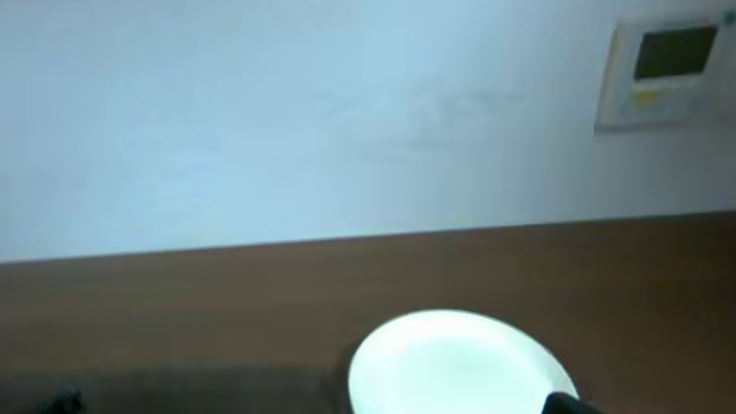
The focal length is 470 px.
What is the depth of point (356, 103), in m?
0.59
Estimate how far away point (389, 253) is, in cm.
64.3
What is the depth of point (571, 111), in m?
0.58
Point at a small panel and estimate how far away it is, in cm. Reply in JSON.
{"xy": [671, 63], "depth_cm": 54.0}
